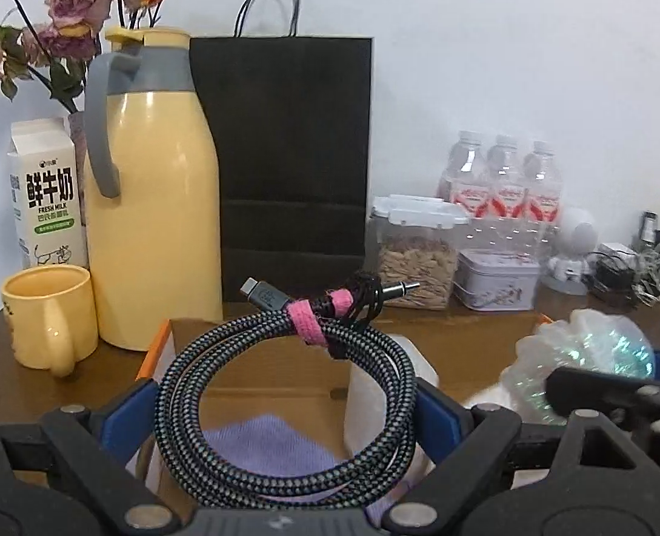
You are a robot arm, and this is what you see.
- What's the depth to pixel (x=315, y=464)? A rough figure will do. Write numbers in words.
- twenty-nine centimetres
- Say the depth of pixel (x=461, y=189). A rough figure will do. Write numbers in words.
- sixty-three centimetres
- How much extra distance from the camera does pixel (x=554, y=291) have compared with pixel (x=115, y=264)? A rough figure will do. Write numbers in words.
- twenty-eight centimetres
- Report the depth value at pixel (x=33, y=84). A rough figure will do. Write numbers in words.
- fifty-five centimetres
- Report the depth value at pixel (x=425, y=166). A rough figure will do. Write numbers in words.
- sixty-six centimetres
- Distance of pixel (x=42, y=311) from the lens? A rough figure will do. Write numbers in words.
- thirty-four centimetres
